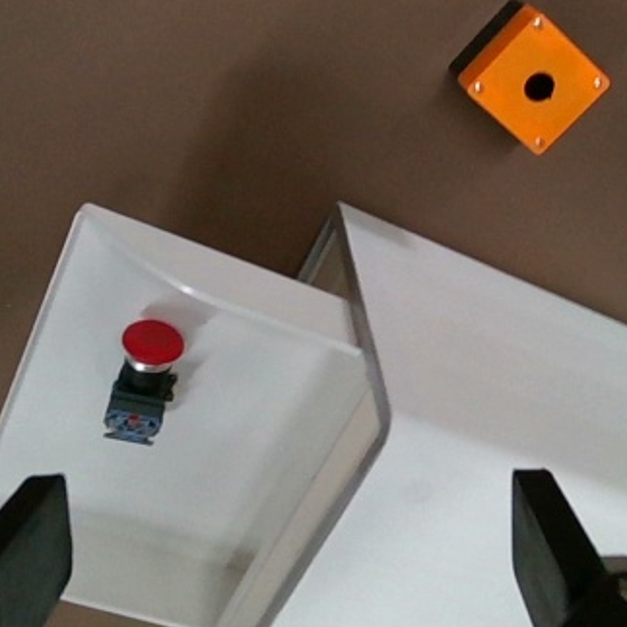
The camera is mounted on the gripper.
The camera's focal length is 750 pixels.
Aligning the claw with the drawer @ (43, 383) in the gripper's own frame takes 188 mm to the left and 98 mm down.
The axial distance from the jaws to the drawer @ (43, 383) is 339 mm.
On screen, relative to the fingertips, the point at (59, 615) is lower.
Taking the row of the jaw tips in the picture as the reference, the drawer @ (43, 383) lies above it.
